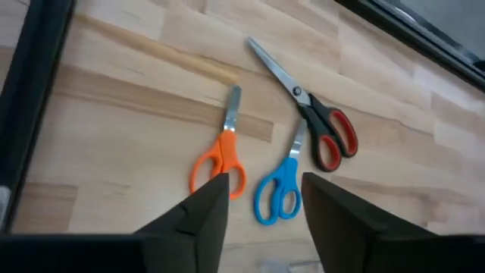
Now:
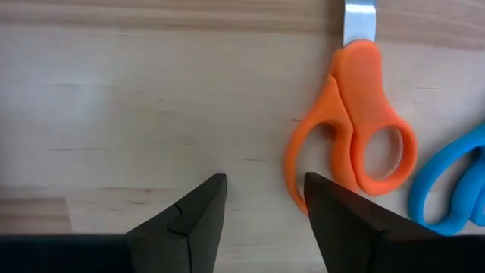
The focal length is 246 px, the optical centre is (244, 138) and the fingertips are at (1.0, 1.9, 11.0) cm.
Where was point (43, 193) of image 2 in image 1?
[66, 182]
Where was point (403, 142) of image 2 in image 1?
[243, 174]
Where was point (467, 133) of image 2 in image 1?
[272, 173]
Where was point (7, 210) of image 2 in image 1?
[37, 190]
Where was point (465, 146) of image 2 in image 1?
[271, 177]
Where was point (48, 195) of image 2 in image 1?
[68, 183]
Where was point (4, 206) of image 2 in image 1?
[36, 188]
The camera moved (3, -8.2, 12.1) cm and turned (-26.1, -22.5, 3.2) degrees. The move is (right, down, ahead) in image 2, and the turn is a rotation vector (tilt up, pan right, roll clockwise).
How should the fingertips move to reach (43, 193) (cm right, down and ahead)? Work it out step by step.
Same point in image 1: (66, 182)
Lens distortion: small
With the camera's turn undone = (66, 182) rotated by (26.1, 22.5, -3.2) degrees = (184, 75)
Shift in x = 184 - 43 = 141 px
Pixels from centre = 184 - 244 = -60 px
Depth = (focal length · move right - pixels from centre · move ahead) / shift = (246 · 3 - (-60) · 12.1) / 141 = (738 - (-726)) / 141 = 1464 / 141 = 10.4 cm
Right of the camera = (x - centre x) · depth / focal length = (43 - 244) · 10.4 / 246 = -8.5 cm
Down from the camera = (y - centre y) · depth / focal length = (193 - 138) · 10.4 / 246 = 2.3 cm
Offset = (right, down, depth) - fingertips = (-8.5, 2.3, 10.4) - (1.0, 1.9, 11.0) = (-9.5, 0.4, -0.6) cm
Is that point where the fingertips would close? no
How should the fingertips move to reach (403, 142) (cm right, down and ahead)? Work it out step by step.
Same point in image 1: (243, 174)
Lens distortion: small
With the camera's turn undone = (243, 174) rotated by (26.1, 22.5, -3.2) degrees = (348, 53)
Shift in y = 53 - 142 = -89 px
Pixels from centre = 53 - 138 = -85 px
Depth = (focal length · move down - pixels from centre · move ahead) / shift = (246 · (-8.2) - (-85) · 12.1) / (-89) = (-2017.2 - (-1028.5)) / (-89) = -988.7 / (-89) = 11.1 cm
Right of the camera = (x - centre x) · depth / focal length = (403 - 244) · 11.1 / 246 = 7.2 cm
Down from the camera = (y - centre y) · depth / focal length = (142 - 138) · 11.1 / 246 = 0.2 cm
Offset = (right, down, depth) - fingertips = (7.2, 0.2, 11.1) - (1.0, 1.9, 11.0) = (6.2, -1.7, 0.1) cm
Is that point where the fingertips would close? no
